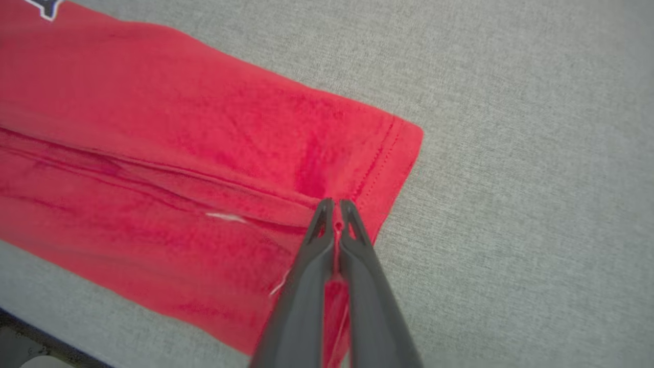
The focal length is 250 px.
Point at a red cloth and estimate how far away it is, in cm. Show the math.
Location: (160, 134)
Edge pixels: (123, 296), (219, 52)
Size in the image = √((219 - 123)² + (296 - 52)²) = 262 px
Physical size ≈ 13.9 cm
Depth = focal length · physical size / size in the image = 250 · 13.9 / 262 = 13.3 cm
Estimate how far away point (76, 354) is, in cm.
12.1
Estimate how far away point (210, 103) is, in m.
0.136
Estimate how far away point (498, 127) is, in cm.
14.3
